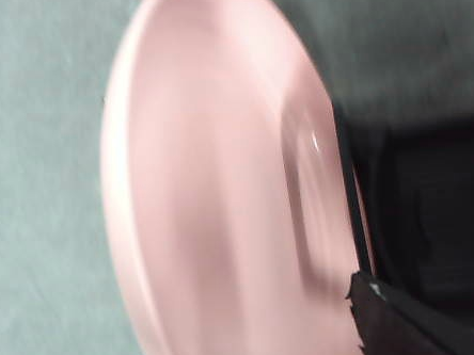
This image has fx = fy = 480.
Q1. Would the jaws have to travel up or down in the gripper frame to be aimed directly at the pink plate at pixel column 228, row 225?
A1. down

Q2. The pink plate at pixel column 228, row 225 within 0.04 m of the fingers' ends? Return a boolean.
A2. false

